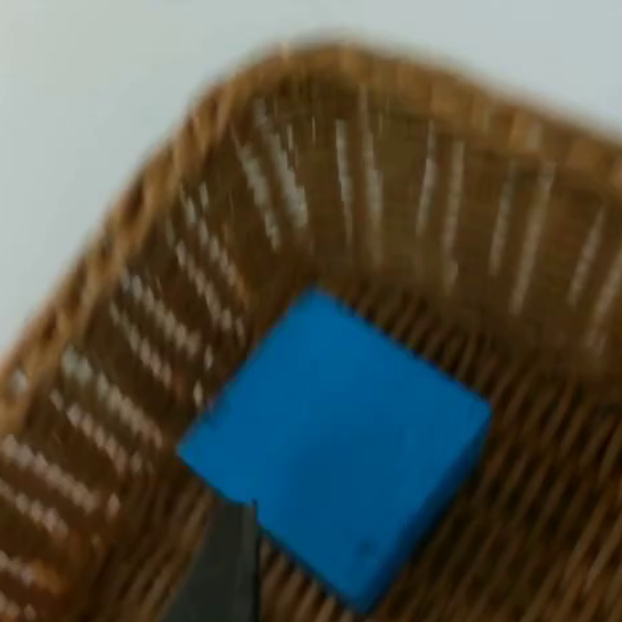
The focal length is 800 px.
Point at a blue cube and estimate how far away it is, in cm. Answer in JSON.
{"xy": [339, 445], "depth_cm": 17.5}
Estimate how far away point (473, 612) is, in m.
0.21
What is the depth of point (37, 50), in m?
0.32
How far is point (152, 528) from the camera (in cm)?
23.1
